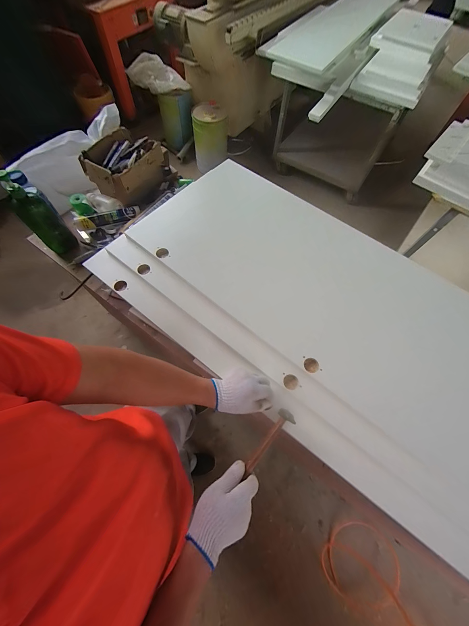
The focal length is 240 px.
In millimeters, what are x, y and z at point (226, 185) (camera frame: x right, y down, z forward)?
(-26, -428, 811)

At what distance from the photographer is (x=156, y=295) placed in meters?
0.706

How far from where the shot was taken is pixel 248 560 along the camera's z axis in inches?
45.99

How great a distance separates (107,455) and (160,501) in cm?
12.4

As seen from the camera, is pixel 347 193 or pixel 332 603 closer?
pixel 332 603

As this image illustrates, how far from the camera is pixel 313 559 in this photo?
1.158 meters

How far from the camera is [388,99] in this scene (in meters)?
1.626

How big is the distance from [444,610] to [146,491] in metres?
1.808

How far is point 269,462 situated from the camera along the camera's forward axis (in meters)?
1.319

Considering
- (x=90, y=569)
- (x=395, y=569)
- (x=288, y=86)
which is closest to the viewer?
(x=90, y=569)

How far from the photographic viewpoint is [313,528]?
1.212 meters

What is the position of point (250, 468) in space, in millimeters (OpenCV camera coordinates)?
(30, 298, 462)

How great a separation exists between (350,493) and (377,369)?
0.854 meters

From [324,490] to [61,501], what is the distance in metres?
1.418

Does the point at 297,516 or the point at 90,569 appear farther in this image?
the point at 297,516

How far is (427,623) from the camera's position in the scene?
3.800 feet

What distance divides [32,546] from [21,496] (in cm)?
3.8

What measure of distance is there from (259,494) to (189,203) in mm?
1437

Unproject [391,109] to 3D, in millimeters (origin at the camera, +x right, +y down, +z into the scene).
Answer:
(1046, -1352, 1607)

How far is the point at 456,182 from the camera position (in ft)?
3.691

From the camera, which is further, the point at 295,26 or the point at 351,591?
the point at 295,26

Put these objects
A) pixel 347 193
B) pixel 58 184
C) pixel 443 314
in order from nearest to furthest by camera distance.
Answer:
pixel 443 314
pixel 58 184
pixel 347 193

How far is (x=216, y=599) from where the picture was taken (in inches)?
43.24
